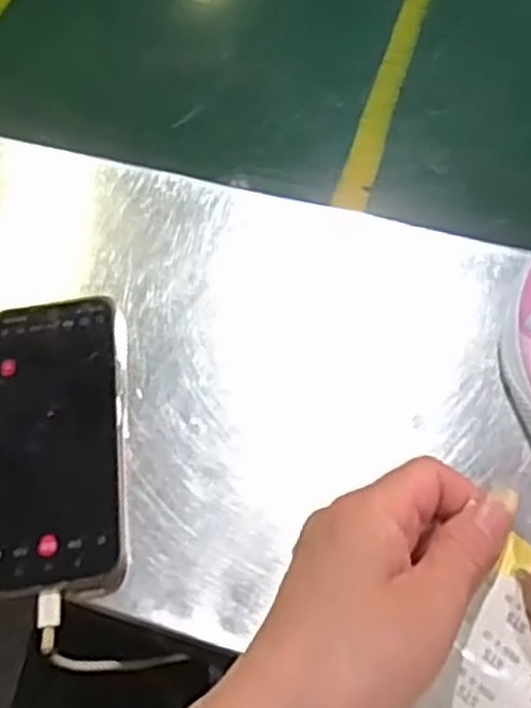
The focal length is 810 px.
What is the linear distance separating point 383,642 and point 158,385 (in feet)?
0.784

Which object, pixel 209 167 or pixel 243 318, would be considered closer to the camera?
pixel 243 318

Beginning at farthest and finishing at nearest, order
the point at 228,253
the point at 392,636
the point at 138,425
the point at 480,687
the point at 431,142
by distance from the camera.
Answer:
the point at 431,142
the point at 228,253
the point at 138,425
the point at 480,687
the point at 392,636

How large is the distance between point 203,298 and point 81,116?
189mm

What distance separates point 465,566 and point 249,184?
0.340 meters

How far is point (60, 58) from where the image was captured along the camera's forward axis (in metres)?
0.611

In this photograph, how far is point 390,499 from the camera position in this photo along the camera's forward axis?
290 mm

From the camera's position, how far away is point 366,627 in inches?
10.35

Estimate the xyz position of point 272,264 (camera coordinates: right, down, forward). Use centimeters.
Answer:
(0.5, -5.8, 51.9)

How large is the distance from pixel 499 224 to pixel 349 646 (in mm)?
359

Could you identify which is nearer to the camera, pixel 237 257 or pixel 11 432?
pixel 11 432

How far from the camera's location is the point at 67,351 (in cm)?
47.3

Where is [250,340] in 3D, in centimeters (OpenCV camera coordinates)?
(-0.9, -1.0, 49.7)

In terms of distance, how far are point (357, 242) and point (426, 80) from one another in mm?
154

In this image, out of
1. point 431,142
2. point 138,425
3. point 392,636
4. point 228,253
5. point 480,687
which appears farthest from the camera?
point 431,142

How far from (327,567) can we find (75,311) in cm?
26.8

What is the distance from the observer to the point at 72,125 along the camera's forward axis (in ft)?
1.884

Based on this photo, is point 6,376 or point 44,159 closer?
point 6,376

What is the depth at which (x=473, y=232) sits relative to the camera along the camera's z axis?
0.544 metres

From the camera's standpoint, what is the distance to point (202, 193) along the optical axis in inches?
20.89

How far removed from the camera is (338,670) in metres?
0.259

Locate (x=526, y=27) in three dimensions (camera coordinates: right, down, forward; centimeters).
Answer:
(20.7, -25.8, 60.6)

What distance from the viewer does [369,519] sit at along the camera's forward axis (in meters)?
0.283
